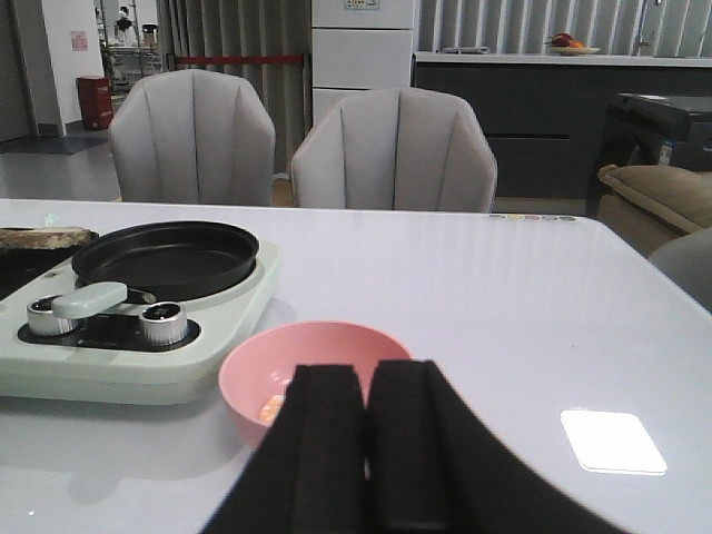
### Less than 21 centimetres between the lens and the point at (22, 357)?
Nope

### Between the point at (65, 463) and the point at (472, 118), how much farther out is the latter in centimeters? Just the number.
91.8

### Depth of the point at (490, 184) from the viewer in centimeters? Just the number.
121.3

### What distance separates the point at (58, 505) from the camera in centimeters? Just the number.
33.5

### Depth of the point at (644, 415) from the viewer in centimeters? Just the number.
42.7

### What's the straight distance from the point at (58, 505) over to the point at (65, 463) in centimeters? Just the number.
3.7

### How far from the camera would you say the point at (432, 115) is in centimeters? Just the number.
131.9

